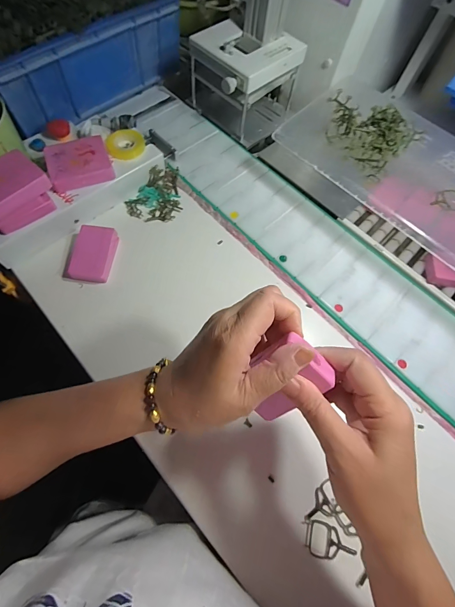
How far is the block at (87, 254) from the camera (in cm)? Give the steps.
Opposite edges: (100, 226), (83, 282)
Real size: about 7.6 cm
Apparent size = sqrt((100 - 83)^2 + (282 - 226)^2) = 59 px
Focal length: about 320 px
Depth = focal length * real size / apparent size = 320 * 7.6 / 59 = 41.2 cm
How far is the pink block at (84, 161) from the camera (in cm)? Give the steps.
Opposite edges: (47, 172), (109, 155)
Real size: about 8.7 cm
Apparent size = sqrt((109 - 47)^2 + (172 - 155)^2) = 64 px
Depth = focal length * real size / apparent size = 320 * 8.7 / 64 = 43.5 cm
